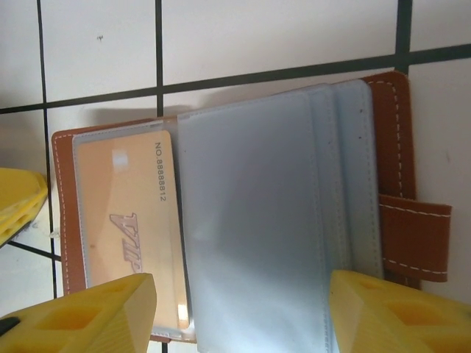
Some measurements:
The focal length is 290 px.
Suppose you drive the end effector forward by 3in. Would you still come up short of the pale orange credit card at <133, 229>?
No
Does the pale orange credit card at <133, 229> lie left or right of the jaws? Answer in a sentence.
Relative to the gripper, the pale orange credit card at <133, 229> is on the left.
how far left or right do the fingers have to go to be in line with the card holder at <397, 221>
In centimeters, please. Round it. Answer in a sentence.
In the left-right direction, the card holder at <397, 221> is displaced from the claw by 5cm to the right.
